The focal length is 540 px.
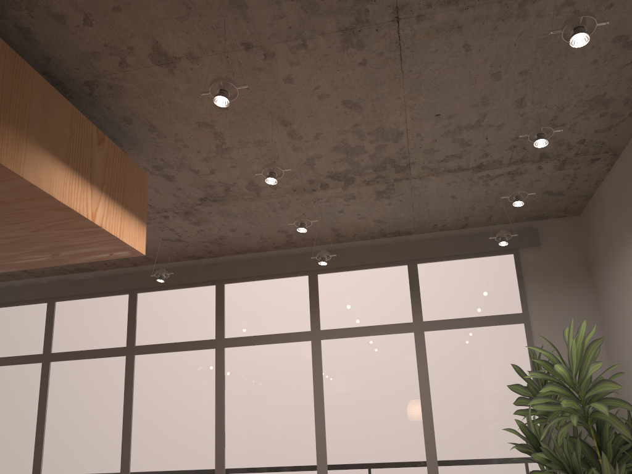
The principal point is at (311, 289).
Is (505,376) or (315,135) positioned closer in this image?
(315,135)

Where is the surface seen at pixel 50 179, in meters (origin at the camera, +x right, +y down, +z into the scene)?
(-1.27, -0.54, 2.65)

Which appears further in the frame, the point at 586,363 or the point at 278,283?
the point at 278,283

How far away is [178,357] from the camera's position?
18.8 ft

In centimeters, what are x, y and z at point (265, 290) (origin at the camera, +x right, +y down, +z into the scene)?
(-49, 0, 572)

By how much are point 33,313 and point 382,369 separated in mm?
4029

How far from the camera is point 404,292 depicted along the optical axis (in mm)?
5410

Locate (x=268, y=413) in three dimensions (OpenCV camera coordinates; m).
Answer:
(-0.43, 1.22, 5.38)

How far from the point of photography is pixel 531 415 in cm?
457

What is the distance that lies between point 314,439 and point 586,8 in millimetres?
4026

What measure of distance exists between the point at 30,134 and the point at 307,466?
3785 mm

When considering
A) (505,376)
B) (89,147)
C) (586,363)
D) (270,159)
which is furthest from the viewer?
(505,376)

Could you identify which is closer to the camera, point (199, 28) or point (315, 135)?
point (199, 28)

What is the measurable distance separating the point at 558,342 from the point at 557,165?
1675 millimetres

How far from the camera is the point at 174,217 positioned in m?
4.87

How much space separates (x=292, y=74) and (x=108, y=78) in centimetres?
102

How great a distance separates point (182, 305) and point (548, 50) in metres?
4.23

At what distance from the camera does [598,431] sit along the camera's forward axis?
3.79 meters

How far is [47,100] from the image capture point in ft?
8.84

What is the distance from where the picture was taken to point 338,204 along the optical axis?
4760mm

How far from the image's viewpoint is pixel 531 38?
2.86 m

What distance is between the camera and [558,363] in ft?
11.3

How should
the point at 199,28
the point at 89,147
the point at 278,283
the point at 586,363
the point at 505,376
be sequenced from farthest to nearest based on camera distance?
the point at 278,283 > the point at 505,376 > the point at 586,363 > the point at 89,147 > the point at 199,28
